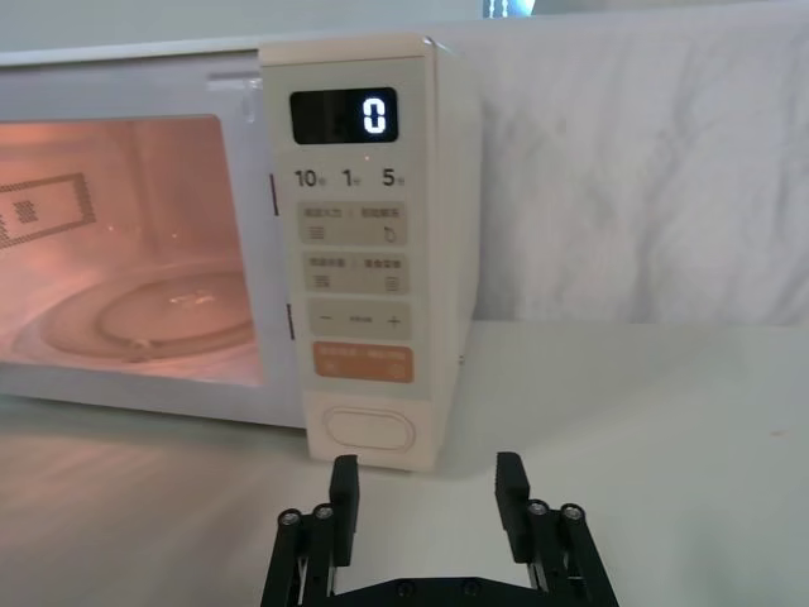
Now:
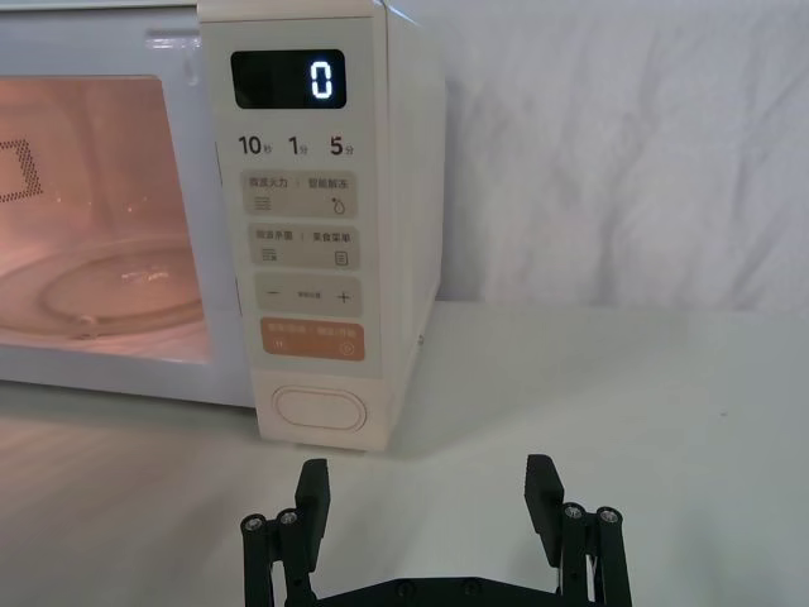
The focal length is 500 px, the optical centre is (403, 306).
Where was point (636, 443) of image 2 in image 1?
[685, 464]
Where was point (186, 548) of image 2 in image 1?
[244, 566]
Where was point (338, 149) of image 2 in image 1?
[390, 181]
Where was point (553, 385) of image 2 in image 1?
[595, 404]
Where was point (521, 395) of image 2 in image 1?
[564, 415]
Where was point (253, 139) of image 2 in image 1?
[309, 173]
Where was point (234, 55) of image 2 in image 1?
[293, 95]
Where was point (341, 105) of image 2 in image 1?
[393, 139]
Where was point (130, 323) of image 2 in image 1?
[182, 346]
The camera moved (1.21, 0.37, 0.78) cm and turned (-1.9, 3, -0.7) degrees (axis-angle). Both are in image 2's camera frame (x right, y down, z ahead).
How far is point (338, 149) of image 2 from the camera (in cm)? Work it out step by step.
In image 1: (390, 181)
Lens distortion: small
Without the rotation = (390, 181) rotated by (1.9, -3, 0.7) degrees = (365, 163)
Shift in x = 365 − 338 = 27 px
Pixels from centre = 365 − 403 = -38 px
Depth = (focal length × move right − pixels from centre × move ahead) / shift = (500 × 1.21 − (-38) × 0.78) / 27 = (605 − (-29.64)) / 27 = 634.64 / 27 = 23.5 cm
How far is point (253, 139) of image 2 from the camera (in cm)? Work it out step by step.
In image 1: (309, 173)
Lens distortion: small
Without the rotation = (309, 173) rotated by (1.9, -3, 0.7) degrees = (282, 152)
Shift in x = 282 − 253 = 29 px
Pixels from centre = 282 − 403 = -121 px
Depth = (focal length × move right − pixels from centre × move ahead) / shift = (500 × 1.21 − (-121) × 0.78) / 29 = (605 − (-94.38)) / 29 = 699.38 / 29 = 24.1 cm
